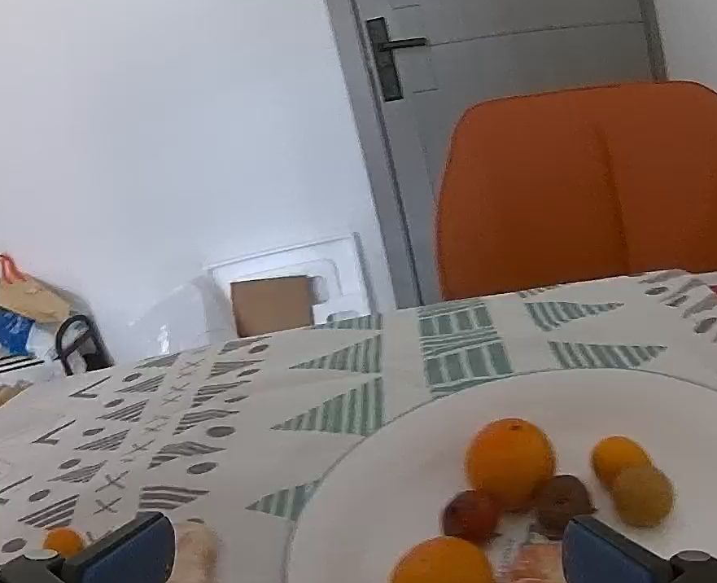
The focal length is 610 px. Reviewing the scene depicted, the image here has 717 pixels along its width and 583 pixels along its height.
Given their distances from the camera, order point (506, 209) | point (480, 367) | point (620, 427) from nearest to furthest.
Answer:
point (620, 427), point (480, 367), point (506, 209)

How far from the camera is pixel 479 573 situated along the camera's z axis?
0.628ft

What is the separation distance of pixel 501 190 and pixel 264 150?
113.2 cm

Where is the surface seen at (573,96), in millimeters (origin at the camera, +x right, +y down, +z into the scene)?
(283, -267, 752)

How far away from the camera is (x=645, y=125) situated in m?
0.710

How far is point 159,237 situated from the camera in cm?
182.9

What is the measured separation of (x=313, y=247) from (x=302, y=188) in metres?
0.177

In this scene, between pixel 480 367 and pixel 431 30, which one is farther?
pixel 431 30

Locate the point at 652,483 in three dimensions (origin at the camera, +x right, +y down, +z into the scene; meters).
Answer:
(0.120, 0.075, 0.218)

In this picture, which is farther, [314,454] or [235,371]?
[235,371]

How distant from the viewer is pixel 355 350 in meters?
0.469

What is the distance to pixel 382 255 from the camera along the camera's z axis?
177.3cm

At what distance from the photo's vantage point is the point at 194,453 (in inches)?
14.49

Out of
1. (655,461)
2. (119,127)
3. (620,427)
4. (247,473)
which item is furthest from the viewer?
(119,127)

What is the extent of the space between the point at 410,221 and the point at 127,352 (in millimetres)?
1042

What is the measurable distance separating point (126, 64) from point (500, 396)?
5.688 feet

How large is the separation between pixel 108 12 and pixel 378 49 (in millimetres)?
827

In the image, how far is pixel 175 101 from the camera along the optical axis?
1686mm

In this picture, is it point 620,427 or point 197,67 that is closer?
point 620,427

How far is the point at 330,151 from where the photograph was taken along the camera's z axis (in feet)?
5.565

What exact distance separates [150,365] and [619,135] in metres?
0.625

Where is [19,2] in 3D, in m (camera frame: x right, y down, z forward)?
(-1.091, -0.981, 1.604)

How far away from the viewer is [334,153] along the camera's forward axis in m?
1.697
